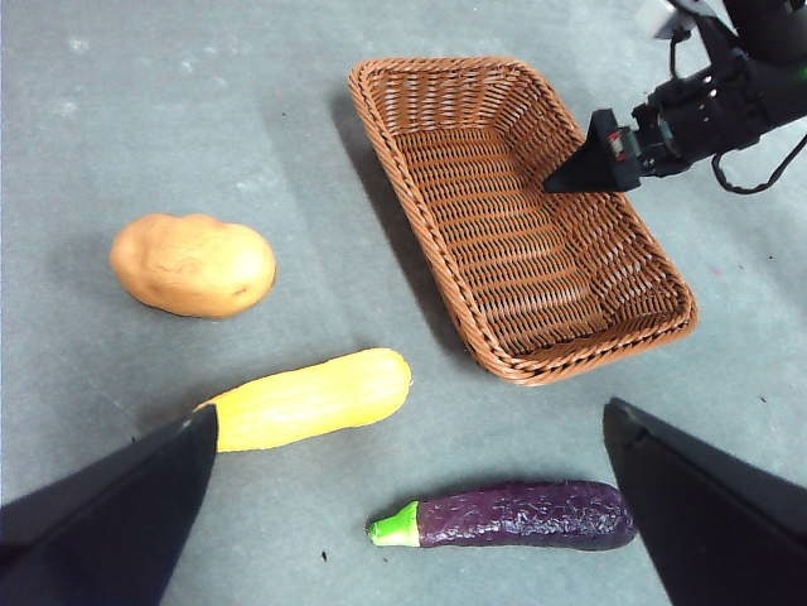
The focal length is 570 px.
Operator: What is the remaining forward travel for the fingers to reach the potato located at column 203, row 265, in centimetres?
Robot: 20 centimetres
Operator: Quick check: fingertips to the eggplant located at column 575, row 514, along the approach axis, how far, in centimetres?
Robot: 16 centimetres
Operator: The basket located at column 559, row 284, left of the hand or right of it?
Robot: right
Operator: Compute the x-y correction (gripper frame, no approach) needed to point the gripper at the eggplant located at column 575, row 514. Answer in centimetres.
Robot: 10 centimetres to the right; 17 centimetres down
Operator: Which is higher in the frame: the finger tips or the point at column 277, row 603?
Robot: the finger tips
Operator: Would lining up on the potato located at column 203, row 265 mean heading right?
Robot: no
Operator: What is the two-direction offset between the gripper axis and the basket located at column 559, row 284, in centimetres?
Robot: 12 centimetres to the right; 8 centimetres down
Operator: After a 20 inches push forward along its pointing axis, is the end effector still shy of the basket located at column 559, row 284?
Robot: no
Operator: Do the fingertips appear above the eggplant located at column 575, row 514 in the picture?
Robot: yes
